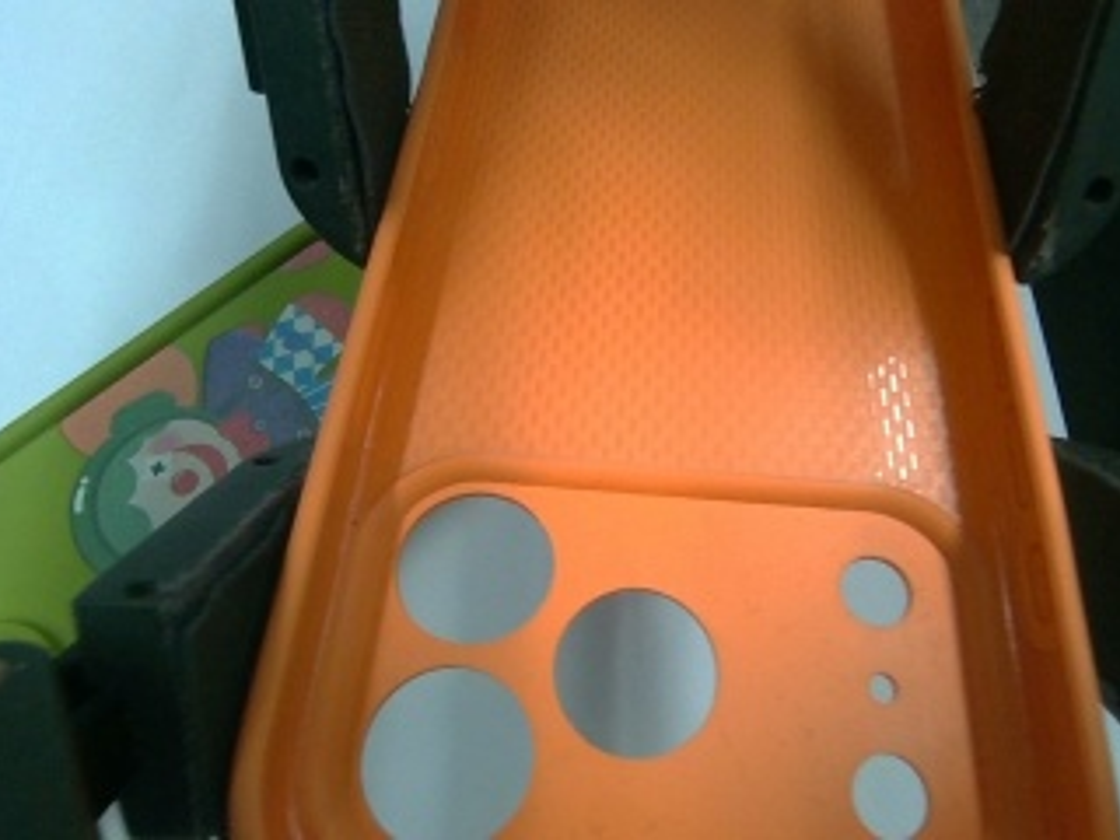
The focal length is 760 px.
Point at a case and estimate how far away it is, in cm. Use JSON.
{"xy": [663, 351], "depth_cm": 9.1}
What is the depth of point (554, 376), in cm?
9.0
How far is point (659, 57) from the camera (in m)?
0.109
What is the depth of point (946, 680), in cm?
7.6
